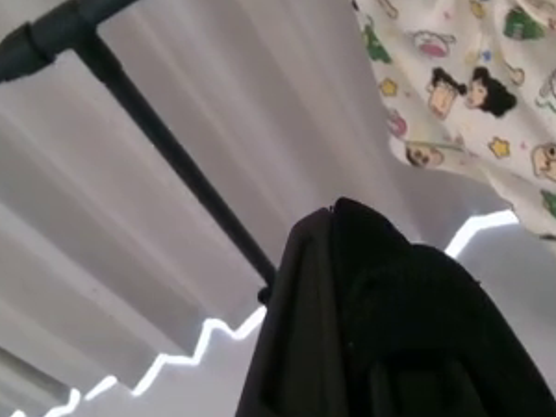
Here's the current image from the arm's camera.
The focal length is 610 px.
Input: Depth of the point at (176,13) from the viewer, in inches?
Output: 44.7
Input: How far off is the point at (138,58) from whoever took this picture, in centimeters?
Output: 117.5
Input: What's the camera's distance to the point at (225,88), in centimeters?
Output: 125.6
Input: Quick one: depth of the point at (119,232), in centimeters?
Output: 143.8
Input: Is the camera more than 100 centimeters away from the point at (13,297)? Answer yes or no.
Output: yes
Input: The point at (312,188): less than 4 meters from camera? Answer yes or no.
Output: yes
